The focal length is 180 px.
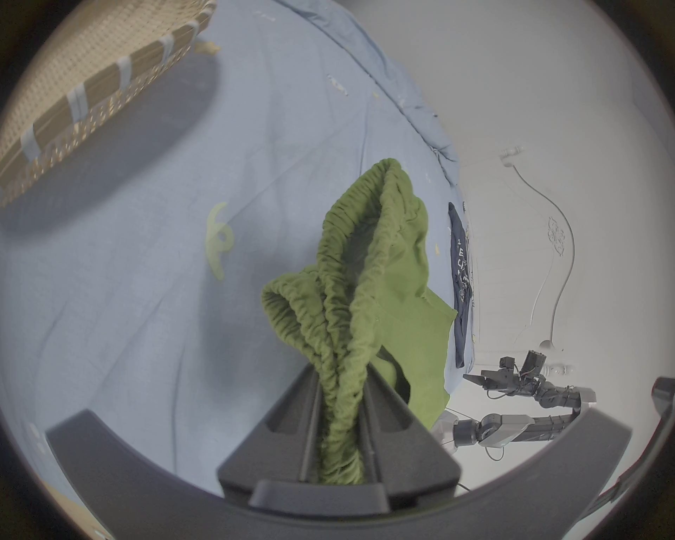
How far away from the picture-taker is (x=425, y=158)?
1.846 feet

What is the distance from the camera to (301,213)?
6.59 inches

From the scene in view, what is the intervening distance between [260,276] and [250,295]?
0.055 ft

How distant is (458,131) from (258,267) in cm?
197.8

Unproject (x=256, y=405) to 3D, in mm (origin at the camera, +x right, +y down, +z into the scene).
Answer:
(-63, 106, 114)

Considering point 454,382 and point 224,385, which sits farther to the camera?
point 454,382

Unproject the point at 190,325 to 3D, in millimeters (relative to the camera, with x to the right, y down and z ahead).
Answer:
(-95, 36, 95)

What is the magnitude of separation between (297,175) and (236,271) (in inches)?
4.36

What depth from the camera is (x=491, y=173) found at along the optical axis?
0.93 m

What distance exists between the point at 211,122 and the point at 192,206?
82 mm

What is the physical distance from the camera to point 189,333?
0.09 metres

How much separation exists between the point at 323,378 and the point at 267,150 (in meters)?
0.18

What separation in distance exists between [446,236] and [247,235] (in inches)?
25.18

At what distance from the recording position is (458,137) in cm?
117.0

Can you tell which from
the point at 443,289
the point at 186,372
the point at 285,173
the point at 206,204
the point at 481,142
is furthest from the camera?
the point at 481,142

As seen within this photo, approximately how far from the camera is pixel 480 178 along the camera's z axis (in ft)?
3.25

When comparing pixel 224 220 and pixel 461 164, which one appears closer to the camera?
pixel 224 220

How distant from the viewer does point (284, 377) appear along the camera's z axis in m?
0.14

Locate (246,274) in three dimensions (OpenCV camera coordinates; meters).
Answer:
(-0.067, 0.004, 0.127)

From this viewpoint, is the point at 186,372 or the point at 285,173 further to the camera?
the point at 285,173

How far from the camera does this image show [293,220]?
0.526 ft

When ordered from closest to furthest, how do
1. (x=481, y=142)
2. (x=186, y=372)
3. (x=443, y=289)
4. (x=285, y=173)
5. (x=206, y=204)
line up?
(x=186, y=372), (x=206, y=204), (x=285, y=173), (x=443, y=289), (x=481, y=142)

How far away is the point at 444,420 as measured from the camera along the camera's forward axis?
39.1 centimetres
